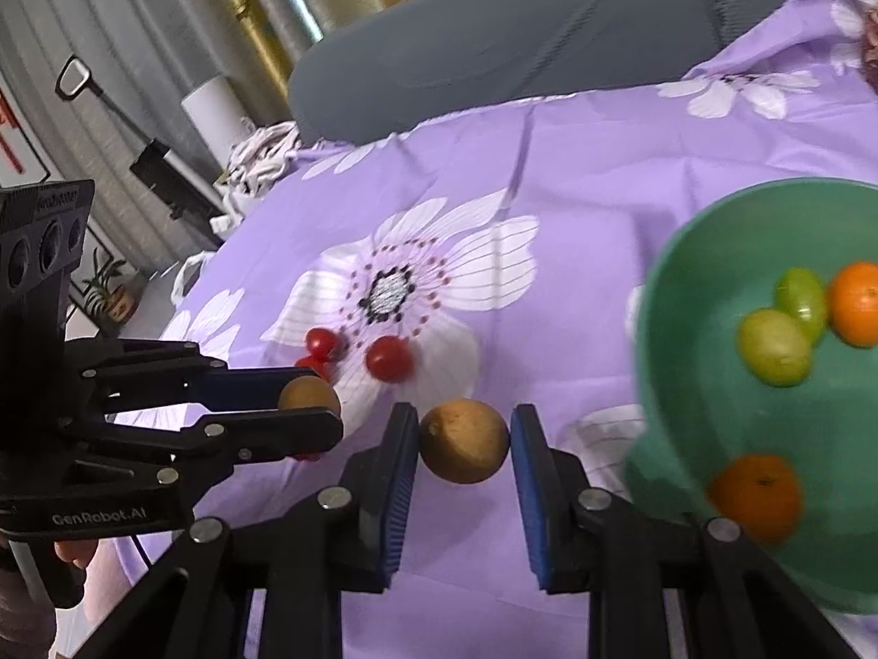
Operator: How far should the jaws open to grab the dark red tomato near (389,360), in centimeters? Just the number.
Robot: 3.3
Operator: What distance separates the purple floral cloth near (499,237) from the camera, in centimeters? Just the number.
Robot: 30.6
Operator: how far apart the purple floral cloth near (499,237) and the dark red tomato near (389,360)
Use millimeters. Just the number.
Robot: 116
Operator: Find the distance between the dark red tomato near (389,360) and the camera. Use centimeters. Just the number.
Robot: 27.5
